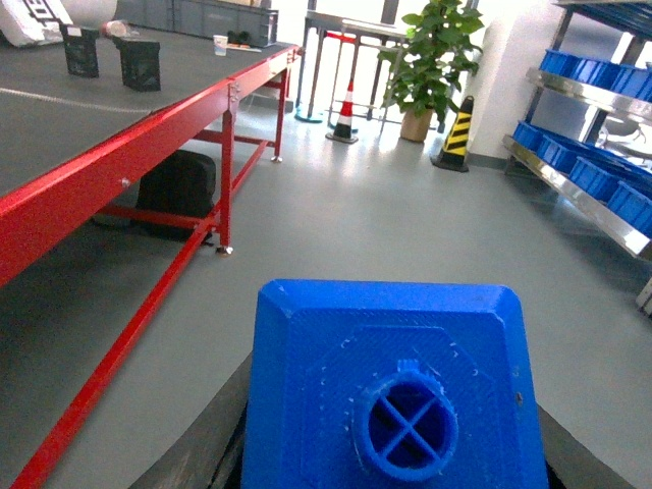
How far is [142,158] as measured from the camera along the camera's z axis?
930 millimetres

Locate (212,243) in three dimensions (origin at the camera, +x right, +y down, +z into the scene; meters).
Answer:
(-0.614, -0.051, 2.066)

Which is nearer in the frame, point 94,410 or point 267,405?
point 267,405

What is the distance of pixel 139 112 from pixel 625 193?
244.6cm

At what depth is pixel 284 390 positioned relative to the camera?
0.200 feet

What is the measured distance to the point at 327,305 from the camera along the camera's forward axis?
0.064 m

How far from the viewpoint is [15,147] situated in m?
0.727

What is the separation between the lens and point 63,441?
3.140ft

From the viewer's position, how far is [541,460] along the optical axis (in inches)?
2.47

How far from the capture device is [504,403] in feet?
0.208

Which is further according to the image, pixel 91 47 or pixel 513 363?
pixel 91 47

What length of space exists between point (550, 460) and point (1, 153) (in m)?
0.898

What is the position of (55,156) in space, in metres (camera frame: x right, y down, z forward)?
(-0.493, -0.173, 0.722)

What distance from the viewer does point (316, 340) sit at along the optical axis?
0.063 metres

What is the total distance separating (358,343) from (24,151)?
34.57 inches

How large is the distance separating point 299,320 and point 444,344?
2.3 centimetres

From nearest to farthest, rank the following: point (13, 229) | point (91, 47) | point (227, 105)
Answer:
point (13, 229)
point (91, 47)
point (227, 105)

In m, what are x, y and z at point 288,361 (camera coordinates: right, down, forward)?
(-0.007, 0.016, 0.062)

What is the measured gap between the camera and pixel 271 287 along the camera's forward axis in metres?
0.069

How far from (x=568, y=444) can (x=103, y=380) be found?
128.7 cm

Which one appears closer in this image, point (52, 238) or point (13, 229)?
point (13, 229)

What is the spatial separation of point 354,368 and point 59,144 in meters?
0.907

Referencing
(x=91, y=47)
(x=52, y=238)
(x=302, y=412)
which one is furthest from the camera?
(x=91, y=47)
